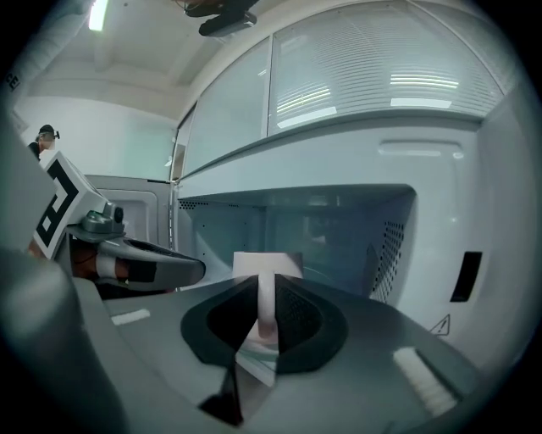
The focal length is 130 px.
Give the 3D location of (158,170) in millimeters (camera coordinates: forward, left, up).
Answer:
(1719, 1918, 731)

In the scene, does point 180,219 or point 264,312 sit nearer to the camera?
point 264,312

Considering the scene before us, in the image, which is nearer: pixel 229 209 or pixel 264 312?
pixel 264 312

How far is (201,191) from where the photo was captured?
16.8 cm

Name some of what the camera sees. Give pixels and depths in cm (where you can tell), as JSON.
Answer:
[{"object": "open white microwave", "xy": [339, 222]}, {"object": "white cup", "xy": [265, 264], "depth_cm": 11.3}, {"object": "warning sticker", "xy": [439, 325]}]

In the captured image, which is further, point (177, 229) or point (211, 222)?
point (211, 222)

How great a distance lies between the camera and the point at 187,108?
5.182 ft

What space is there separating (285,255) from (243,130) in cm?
74.3

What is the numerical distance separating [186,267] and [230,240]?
21.1 centimetres

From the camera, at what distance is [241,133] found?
64.1 centimetres

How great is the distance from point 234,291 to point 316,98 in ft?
2.137

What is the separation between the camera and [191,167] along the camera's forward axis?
1072mm

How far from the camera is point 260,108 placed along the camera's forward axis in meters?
0.563

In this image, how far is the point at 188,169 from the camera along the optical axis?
44.43 inches

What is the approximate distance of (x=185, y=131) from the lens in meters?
1.680

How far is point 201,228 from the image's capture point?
0.825ft

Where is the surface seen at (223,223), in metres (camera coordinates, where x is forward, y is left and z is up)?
(0.300, 0.113, -0.024)

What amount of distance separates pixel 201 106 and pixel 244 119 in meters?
1.111
